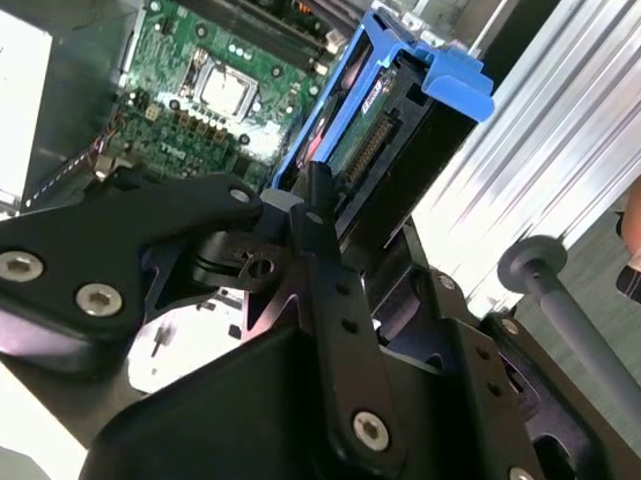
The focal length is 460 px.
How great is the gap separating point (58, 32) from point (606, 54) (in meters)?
0.459

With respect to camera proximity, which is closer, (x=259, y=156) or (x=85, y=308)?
(x=85, y=308)

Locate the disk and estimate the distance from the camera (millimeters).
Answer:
[393,105], 129 millimeters

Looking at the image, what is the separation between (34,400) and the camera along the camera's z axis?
63 millimetres

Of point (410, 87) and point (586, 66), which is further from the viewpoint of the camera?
point (586, 66)

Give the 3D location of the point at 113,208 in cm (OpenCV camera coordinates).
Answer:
(-4.0, -0.6, 8.7)

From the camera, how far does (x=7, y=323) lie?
0.062m

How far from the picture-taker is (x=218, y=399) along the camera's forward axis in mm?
67

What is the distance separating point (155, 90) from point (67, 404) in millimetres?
425

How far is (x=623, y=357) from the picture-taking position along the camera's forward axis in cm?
178.6

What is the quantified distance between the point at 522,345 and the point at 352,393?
6.4 cm

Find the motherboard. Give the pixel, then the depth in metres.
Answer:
(208,60), 0.416 metres

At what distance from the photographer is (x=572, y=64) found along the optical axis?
1.420 ft

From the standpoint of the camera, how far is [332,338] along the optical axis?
7.9 centimetres

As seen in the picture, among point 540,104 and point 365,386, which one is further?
point 540,104

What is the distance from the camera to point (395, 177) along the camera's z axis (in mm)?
134

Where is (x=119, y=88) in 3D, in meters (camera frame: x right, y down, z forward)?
(-0.195, -0.148, 0.442)

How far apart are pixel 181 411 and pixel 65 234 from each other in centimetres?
3.7

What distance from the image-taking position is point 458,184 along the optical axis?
0.501 metres
